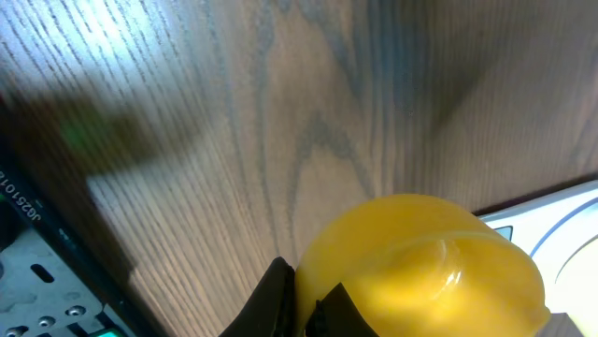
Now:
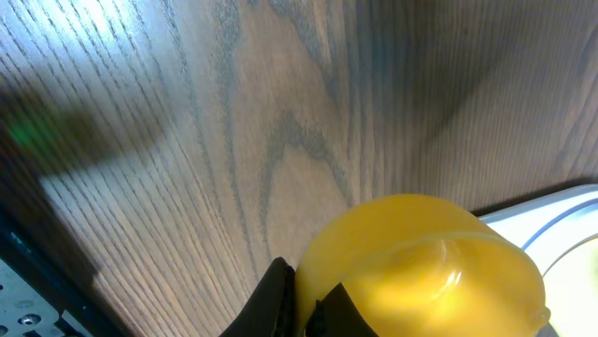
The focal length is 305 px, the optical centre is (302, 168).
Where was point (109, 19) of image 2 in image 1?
[156, 28]
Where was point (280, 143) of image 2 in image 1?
[308, 142]
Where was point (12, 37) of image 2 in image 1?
[70, 48]
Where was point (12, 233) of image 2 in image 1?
[60, 229]
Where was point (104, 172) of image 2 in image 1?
[144, 171]
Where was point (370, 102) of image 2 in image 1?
[392, 102]
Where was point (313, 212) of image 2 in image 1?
[337, 208]
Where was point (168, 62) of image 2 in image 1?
[207, 67]
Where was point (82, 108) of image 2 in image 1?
[128, 111]
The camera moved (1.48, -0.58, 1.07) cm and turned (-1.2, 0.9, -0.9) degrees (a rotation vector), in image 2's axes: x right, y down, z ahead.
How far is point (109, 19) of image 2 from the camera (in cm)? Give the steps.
Same point in image 1: (156, 28)
Lens distortion: small
Without the rotation = (156, 28) rotated by (1.2, -0.9, 0.9) degrees = (151, 17)
Disparity in x = 151 - 109 = 42 px
Pixels from centre = 151 - 302 = -151 px
Depth = (focal length × move right - pixels from centre × move ahead) / disparity = (305 × 1.48 - (-151) × 1.07) / 42 = (451.4 - (-161.57)) / 42 = 612.97 / 42 = 14.6 cm
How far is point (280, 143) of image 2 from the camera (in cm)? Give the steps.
Same point in image 1: (308, 142)
Lens distortion: small
Without the rotation = (308, 142) rotated by (1.2, -0.9, 0.9) degrees = (304, 136)
Disparity in x = 304 - 280 = 24 px
Pixels from centre = 304 - 302 = 2 px
Depth = (focal length × move right - pixels from centre × move ahead) / disparity = (305 × 1.48 - 2 × 1.07) / 24 = (451.4 - 2.14) / 24 = 449.26 / 24 = 18.7 cm
